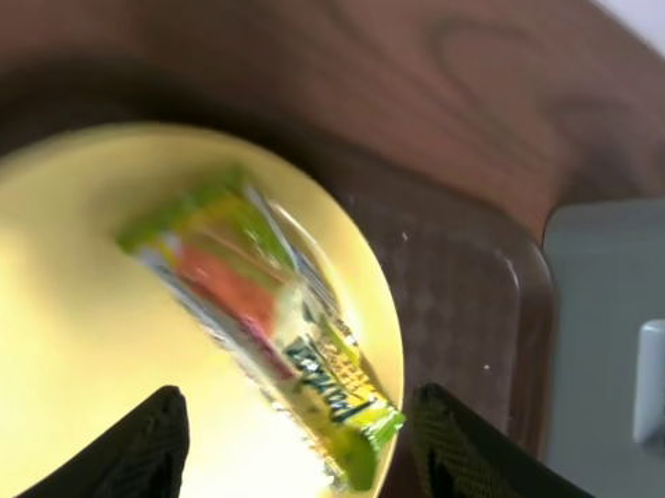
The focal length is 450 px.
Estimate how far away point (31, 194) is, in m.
0.144
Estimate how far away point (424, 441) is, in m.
0.088
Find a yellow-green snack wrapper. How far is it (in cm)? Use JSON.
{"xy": [263, 325], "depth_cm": 17.4}
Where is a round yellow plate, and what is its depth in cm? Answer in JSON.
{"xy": [2, 305], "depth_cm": 14.4}
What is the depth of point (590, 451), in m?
0.230
